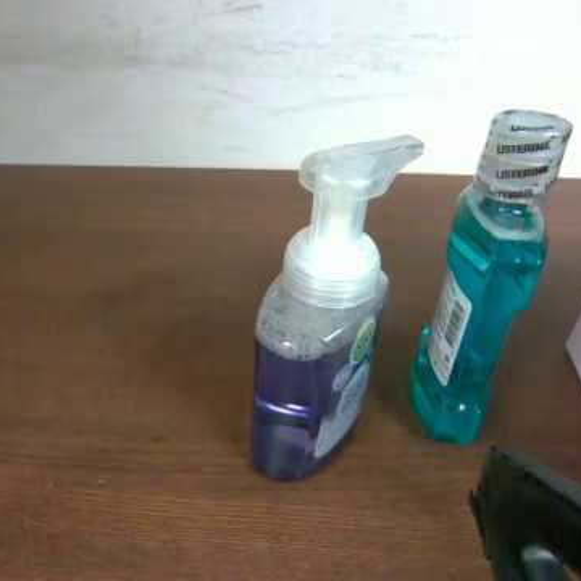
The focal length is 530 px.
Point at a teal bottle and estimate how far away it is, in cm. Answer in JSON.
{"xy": [497, 234], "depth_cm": 23.2}
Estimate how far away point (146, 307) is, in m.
0.40
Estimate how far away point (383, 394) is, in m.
0.32
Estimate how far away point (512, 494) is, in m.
0.08
